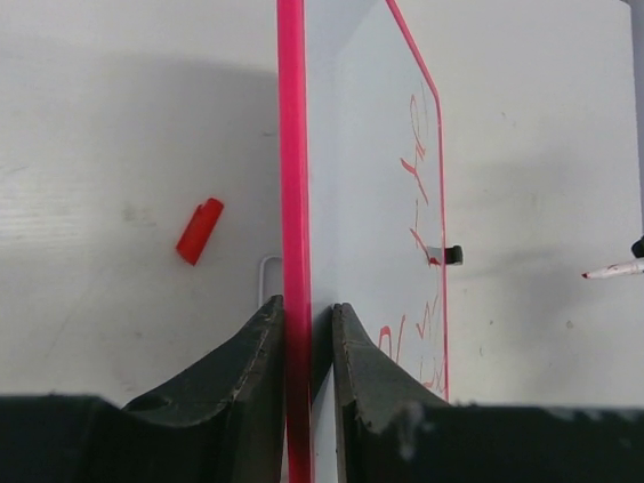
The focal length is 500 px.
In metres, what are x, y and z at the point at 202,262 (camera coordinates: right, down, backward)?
(-0.072, 0.013, -0.302)

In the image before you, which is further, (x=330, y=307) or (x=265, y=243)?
(x=265, y=243)

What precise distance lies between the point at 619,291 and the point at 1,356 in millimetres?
617

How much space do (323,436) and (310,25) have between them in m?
0.11

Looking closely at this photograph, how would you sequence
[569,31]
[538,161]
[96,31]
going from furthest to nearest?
[569,31] → [538,161] → [96,31]

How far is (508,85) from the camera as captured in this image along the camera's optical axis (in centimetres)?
47.8

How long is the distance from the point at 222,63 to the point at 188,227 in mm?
107

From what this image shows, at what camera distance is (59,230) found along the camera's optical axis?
10.21 inches

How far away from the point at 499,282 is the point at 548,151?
0.520 feet

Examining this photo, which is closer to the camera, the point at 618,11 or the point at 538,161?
the point at 538,161

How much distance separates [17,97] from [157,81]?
0.07 m

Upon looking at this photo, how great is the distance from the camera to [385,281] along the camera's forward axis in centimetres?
20.0

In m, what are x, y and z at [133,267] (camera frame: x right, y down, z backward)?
(-0.106, 0.015, -0.279)

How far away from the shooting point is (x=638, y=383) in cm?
60.3

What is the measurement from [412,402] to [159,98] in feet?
0.87

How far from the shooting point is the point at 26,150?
25.3cm

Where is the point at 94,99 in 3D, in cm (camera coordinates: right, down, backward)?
(-12.4, -7.7, -27.2)

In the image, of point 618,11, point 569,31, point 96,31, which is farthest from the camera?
point 618,11

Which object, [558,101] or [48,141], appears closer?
[48,141]

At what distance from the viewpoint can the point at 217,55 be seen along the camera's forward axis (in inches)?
12.34

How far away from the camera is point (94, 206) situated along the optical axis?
269mm

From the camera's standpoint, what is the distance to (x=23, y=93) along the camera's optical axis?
0.831ft

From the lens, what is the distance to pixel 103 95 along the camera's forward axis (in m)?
0.28
